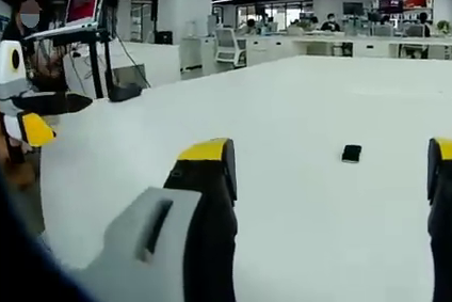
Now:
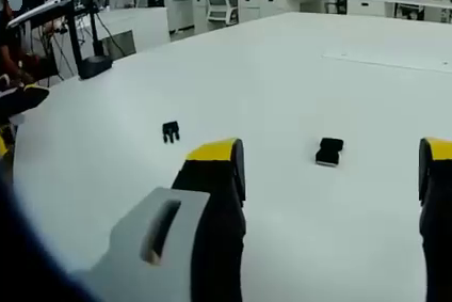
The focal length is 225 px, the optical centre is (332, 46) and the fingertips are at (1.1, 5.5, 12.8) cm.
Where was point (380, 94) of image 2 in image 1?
[388, 118]
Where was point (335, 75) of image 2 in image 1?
[349, 105]
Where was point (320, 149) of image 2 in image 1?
[343, 153]
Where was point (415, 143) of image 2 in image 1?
[424, 145]
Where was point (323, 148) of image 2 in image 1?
[346, 152]
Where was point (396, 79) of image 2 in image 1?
[401, 107]
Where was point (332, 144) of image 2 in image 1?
[353, 149]
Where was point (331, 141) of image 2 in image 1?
[352, 147]
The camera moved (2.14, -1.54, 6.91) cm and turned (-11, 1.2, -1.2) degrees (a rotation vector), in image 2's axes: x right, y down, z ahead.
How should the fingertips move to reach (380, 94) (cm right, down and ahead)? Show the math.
Same point in image 1: (388, 118)
Lens distortion: too large to triangulate
Estimated depth ≈ 29.3 cm
Right of the camera ≈ 6.3 cm
Down from the camera ≈ 6.5 cm
From the fingertips = (right, down, depth) − fingertips = (6.3, 6.5, 29.3) − (1.1, 5.5, 12.8) = (5.2, 1.0, 16.5) cm
Would the fingertips close on that exact spot? no
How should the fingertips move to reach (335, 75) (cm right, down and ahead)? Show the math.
Same point in image 1: (349, 105)
Lens distortion: too large to triangulate
Estimated depth ≈ 35.6 cm
Right of the camera = (x − centre x) × depth ÷ focal length = (335 − 332) × 35.6 ÷ 225 = 0.5 cm
Down from the camera = (y − centre y) × depth ÷ focal length = (75 − 46) × 35.6 ÷ 225 = 4.6 cm
From the fingertips = (right, down, depth) − fingertips = (0.5, 4.6, 35.6) − (1.1, 5.5, 12.8) = (-0.6, -0.9, 22.8) cm
Would the fingertips close on that exact spot? no
